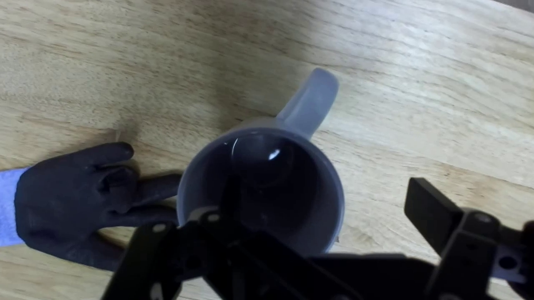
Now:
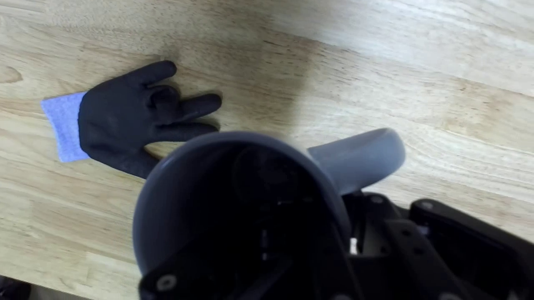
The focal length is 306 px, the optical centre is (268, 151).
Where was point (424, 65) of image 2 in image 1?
[407, 149]
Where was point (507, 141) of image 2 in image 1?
hidden
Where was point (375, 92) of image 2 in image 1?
[356, 175]
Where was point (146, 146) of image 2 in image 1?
[98, 230]
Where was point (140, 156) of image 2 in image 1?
[91, 242]
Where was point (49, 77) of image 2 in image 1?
out of view
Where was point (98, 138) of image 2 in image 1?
[39, 223]
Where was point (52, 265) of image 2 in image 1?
out of view
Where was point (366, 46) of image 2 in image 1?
[346, 127]
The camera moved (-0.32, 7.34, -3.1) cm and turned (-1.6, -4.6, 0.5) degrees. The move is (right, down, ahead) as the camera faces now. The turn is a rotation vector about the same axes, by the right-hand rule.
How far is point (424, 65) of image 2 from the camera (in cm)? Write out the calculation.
Same point in image 1: (407, 149)
Lens distortion: small
Corrected for the turn = (407, 149) rotated by (1.6, 4.6, -0.5) degrees = (438, 139)
Shift in y = 139 - 65 = 74 px
Pixels from centre = 139 - 151 = -12 px
Depth = (focal length × move down - pixels from centre × move ahead) / shift = (306 × 7.34 - (-12) × (-3.1)) / 74 = (2246.04 - 37.2) / 74 = 2208.84 / 74 = 29.8 cm
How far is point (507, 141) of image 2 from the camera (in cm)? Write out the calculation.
Same point in image 1: hidden, so can't triangulate
Estimated depth ≈ 31.0 cm
